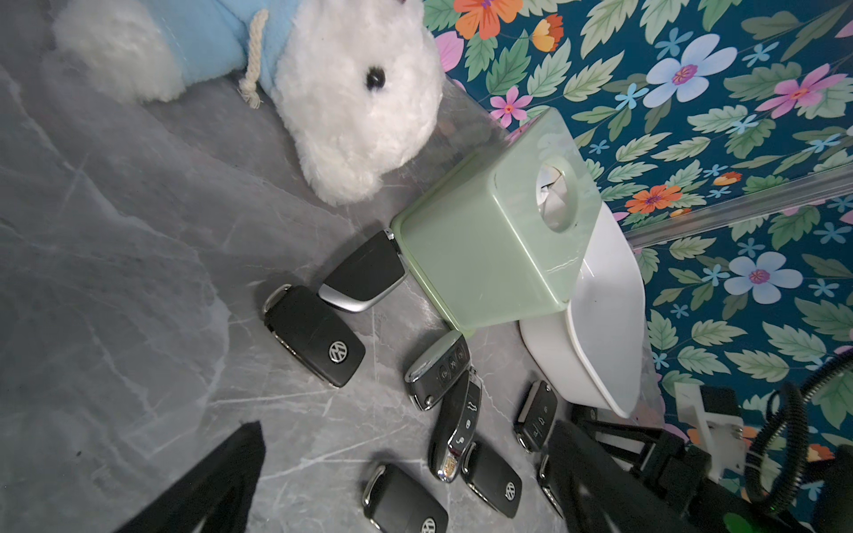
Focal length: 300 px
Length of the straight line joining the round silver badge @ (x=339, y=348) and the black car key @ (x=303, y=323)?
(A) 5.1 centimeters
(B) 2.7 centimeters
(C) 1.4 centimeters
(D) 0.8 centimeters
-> B
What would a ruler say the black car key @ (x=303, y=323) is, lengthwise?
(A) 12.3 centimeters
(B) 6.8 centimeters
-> B
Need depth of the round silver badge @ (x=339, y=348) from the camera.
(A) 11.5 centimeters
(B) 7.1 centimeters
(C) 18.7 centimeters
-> C
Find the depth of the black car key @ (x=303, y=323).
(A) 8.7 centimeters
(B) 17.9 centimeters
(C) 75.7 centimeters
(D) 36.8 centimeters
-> B
